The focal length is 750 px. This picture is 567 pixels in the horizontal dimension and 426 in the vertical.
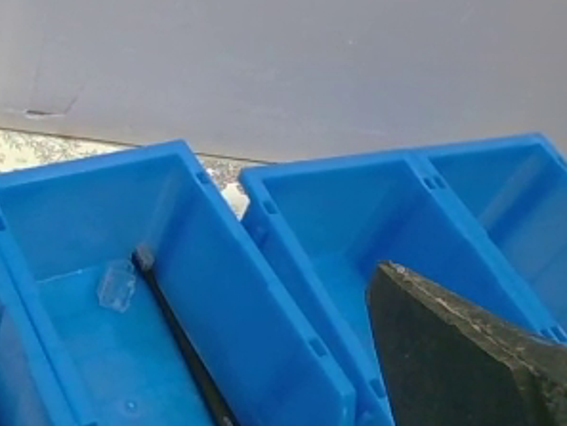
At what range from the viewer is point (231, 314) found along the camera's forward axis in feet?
1.59

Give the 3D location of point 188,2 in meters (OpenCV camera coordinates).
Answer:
(-0.076, -0.166, 0.584)

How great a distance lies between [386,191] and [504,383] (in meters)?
0.51

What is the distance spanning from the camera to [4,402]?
1.324 feet

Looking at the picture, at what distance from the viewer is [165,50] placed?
61.2cm

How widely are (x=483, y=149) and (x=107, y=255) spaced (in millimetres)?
314

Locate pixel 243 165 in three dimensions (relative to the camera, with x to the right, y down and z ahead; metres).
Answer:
(-0.039, -0.045, 0.707)

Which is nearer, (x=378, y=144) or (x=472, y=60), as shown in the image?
(x=472, y=60)

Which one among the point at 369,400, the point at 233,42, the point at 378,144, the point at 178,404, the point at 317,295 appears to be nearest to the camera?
the point at 369,400

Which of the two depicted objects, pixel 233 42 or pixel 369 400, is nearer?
pixel 369 400

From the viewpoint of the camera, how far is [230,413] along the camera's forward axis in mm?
498

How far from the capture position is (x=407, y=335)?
0.13 m

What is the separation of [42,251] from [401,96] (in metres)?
0.37

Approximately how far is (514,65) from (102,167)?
41.5 cm

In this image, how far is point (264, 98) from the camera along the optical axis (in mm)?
674

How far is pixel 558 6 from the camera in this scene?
0.67 m

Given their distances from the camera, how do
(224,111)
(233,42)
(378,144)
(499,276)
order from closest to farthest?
(499,276) < (233,42) < (224,111) < (378,144)

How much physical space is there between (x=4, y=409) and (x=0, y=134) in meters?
0.28

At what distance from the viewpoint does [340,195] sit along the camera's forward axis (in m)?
0.58

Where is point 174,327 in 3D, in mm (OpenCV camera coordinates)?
(-78, 81, 528)

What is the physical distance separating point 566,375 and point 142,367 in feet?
1.44

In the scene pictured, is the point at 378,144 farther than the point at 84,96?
Yes

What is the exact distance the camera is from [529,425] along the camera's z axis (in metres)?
0.09
